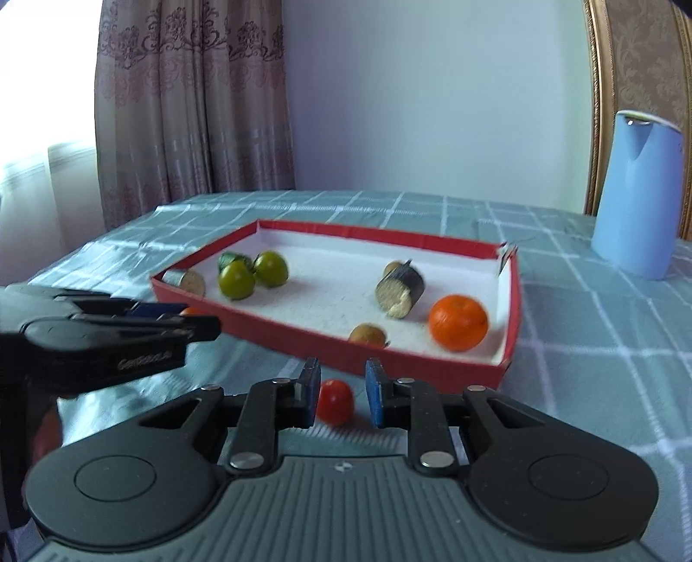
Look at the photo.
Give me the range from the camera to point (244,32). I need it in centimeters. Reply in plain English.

Somewhere near 98 cm.

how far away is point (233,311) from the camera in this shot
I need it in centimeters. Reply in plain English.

About 23 cm from the camera.

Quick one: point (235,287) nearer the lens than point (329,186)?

yes

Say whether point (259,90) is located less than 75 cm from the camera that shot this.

no

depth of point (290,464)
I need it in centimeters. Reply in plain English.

That's 6 cm.

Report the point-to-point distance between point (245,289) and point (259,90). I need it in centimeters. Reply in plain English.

Roughly 123 cm in a straight line.

